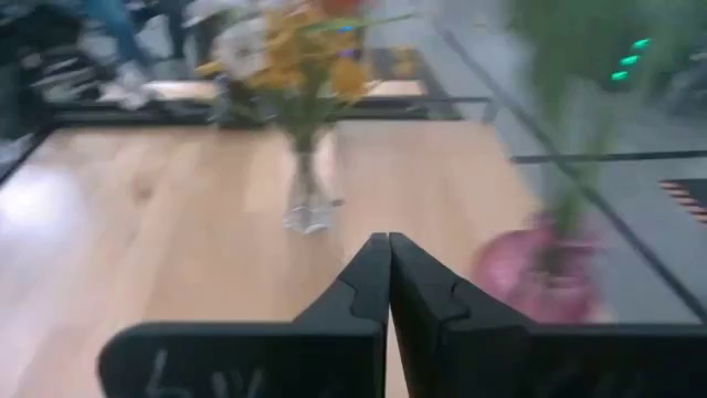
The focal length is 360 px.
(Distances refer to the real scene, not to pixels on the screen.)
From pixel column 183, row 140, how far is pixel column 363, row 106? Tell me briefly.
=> About 35.6 cm.
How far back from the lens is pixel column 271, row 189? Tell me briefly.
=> The camera is 56.9 cm from pixel column 271, row 189.
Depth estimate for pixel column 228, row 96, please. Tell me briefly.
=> 68.3 cm, roughly.
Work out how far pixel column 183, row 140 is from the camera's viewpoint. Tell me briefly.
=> About 65.4 cm.
